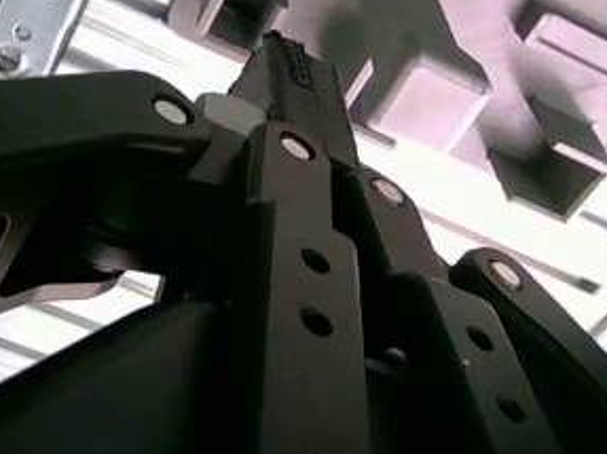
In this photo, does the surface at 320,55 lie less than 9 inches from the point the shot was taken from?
No

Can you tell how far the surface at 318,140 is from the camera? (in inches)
The photo places the surface at 318,140 at a depth of 4.9 inches.

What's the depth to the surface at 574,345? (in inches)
The z-distance from the camera to the surface at 574,345 is 4.6 inches.

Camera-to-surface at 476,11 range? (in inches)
The surface at 476,11 is at a depth of 14.8 inches.

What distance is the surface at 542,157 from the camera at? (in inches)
The distance between the lens and the surface at 542,157 is 16.6 inches.

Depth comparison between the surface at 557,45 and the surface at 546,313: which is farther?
Checking the surface at 557,45 against the surface at 546,313, the farther from the camera turns out to be the surface at 557,45.

